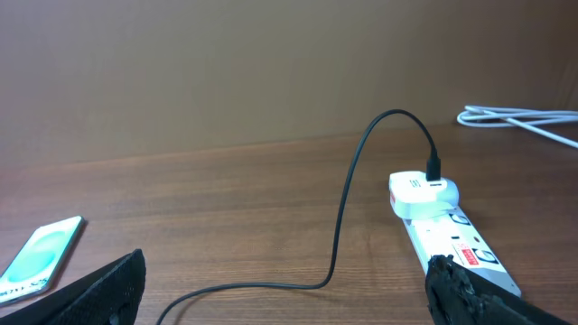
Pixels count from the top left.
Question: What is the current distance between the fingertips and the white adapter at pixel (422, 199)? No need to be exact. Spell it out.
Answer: Twenty-seven centimetres.

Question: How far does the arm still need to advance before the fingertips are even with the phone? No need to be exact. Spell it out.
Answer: Nineteen centimetres.

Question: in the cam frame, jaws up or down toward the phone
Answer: Down.

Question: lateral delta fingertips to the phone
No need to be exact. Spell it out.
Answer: Left: thirty-two centimetres.

